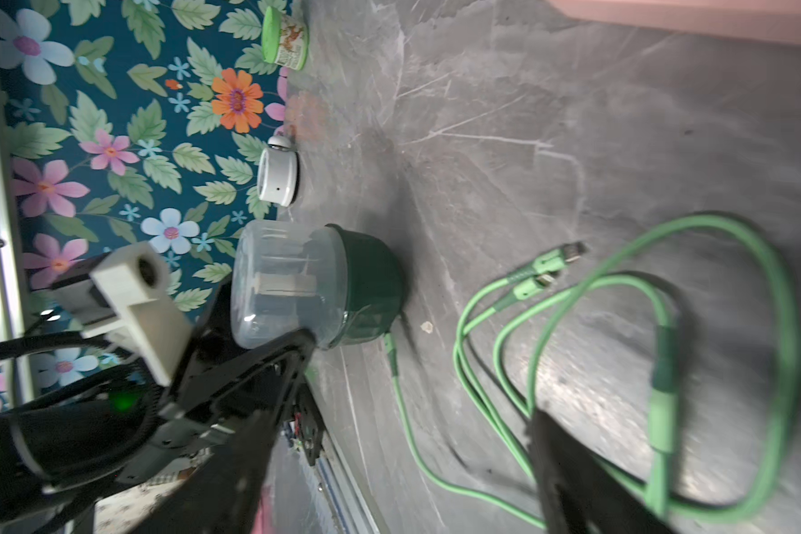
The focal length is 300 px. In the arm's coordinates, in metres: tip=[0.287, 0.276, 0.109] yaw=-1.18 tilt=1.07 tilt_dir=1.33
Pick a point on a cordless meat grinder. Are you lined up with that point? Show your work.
Cordless meat grinder: pixel (300, 283)
Where the gripper would land if it went straight down: (559, 375)
Offset right in the picture ≈ -0.125 m
Offset up in the picture ≈ 0.042 m
Picture right, in the arm's axes = (cos(yaw), sin(yaw)) = (cos(-1.18), sin(-1.18)) = (0.381, -0.925)
Picture up, in the arm's axes = (-sin(yaw), cos(yaw)) = (0.925, 0.381)
Move = offset right · picture right + offset up · picture up = -0.125 · (0.381, -0.925) + 0.042 · (0.925, 0.381) = (-0.009, 0.132) m
New position = tip + move = (0.287, 0.276) + (-0.009, 0.132) = (0.278, 0.408) m
Distance to move = √((-0.009)² + 0.132²) = 0.132 m
Lined up (within 0.02 m)? 0.132 ≥ 0.02, so no
